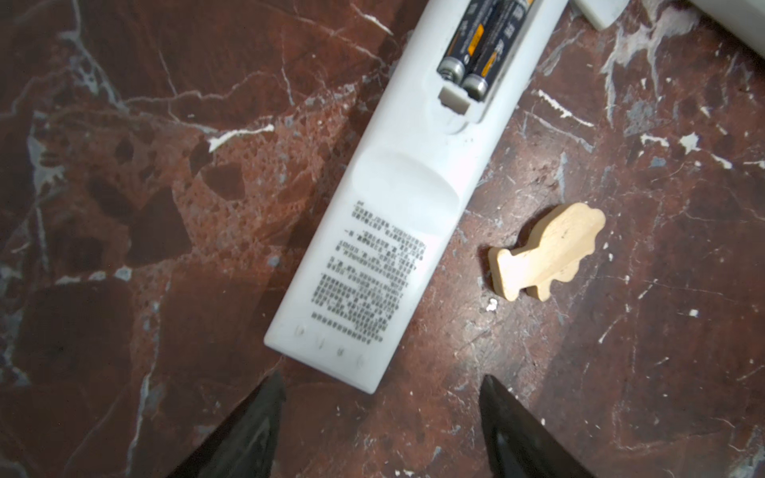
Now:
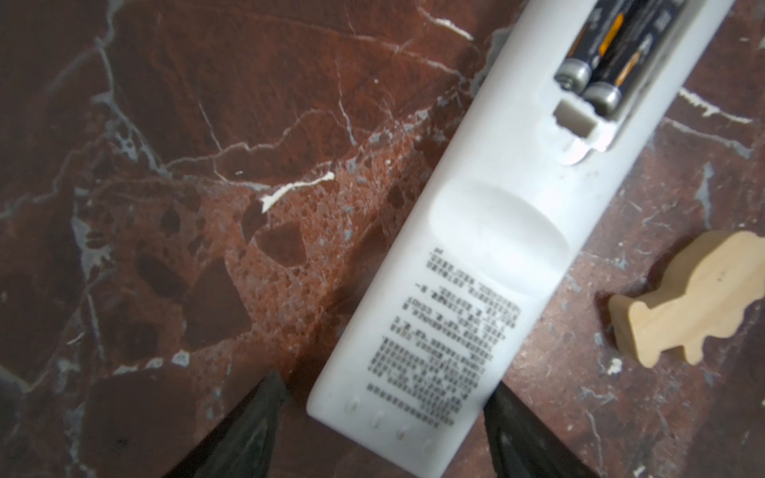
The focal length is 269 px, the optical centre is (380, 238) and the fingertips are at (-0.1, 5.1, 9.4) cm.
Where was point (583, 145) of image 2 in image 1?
[461, 119]
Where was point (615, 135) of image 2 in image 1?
[483, 112]
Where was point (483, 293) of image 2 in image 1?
[396, 234]
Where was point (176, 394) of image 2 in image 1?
[115, 306]
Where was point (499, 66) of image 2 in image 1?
[402, 57]
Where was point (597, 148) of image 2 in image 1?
[471, 121]
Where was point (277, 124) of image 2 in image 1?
[228, 79]
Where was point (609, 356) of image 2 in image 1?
[488, 296]
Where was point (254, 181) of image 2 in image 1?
[203, 125]
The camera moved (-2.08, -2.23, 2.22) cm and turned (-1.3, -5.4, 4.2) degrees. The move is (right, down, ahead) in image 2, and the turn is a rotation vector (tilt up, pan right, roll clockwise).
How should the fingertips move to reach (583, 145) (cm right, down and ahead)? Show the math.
Match in image 1: (461, 119)
Lens distortion: small
Without the rotation = (461, 119) rotated by (1.3, 5.4, -4.2) degrees = (481, 101)
Disparity in x = 481 - 583 = -102 px
Pixels from centre = 481 - 380 = 101 px
Depth = (focal length * move right - pixels from centre * move ahead) / disparity = (269 * (-2.08) - 101 * 2.22) / (-102) = (-559.52 - 224.22) / (-102) = -783.74 / (-102) = 7.7 cm
Right of the camera: about 5.8 cm
Down from the camera: about -2.5 cm
From the fingertips = (right, down, depth) - fingertips = (5.8, -2.5, 7.7) - (-0.1, 5.1, 9.4) = (5.9, -7.6, -1.7) cm
Between the fingers? no
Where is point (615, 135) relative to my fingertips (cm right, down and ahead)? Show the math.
Match in image 1: (483, 112)
Lens distortion: small
Without the rotation = (483, 112) rotated by (1.3, 5.4, -4.2) degrees = (504, 91)
Disparity in x = 504 - 615 = -111 px
Pixels from centre = 504 - 380 = 124 px
Depth = (focal length * move right - pixels from centre * move ahead) / disparity = (269 * (-2.08) - 124 * 2.22) / (-111) = (-559.52 - 275.28) / (-111) = -834.8 / (-111) = 7.5 cm
Right of the camera: about 6.6 cm
Down from the camera: about -2.7 cm
From the fingertips = (right, down, depth) - fingertips = (6.6, -2.7, 7.5) - (-0.1, 5.1, 9.4) = (6.7, -7.8, -1.9) cm
Between the fingers? no
